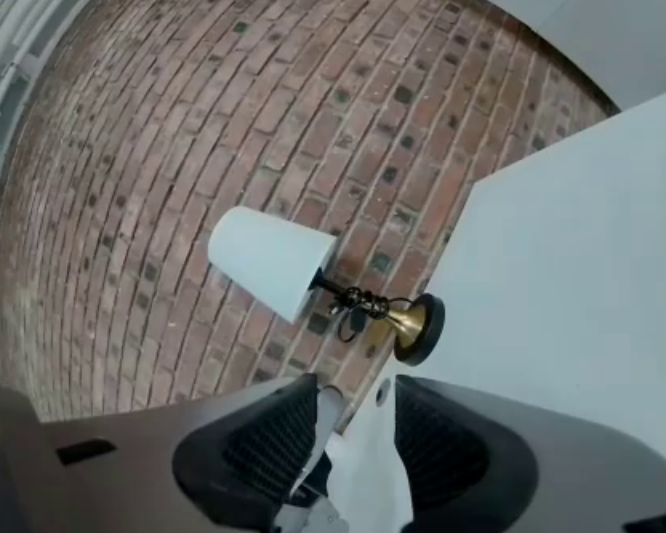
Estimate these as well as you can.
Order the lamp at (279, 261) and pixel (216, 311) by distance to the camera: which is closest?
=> the lamp at (279, 261)
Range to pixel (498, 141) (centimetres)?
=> Maybe 45.5 cm.
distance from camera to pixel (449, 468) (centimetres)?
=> I'd say 6.4 cm.
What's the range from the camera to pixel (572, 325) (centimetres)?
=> Somewhere near 14.5 cm.
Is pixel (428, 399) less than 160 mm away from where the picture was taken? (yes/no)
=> Yes.
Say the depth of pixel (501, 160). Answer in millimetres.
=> About 460 mm from the camera.
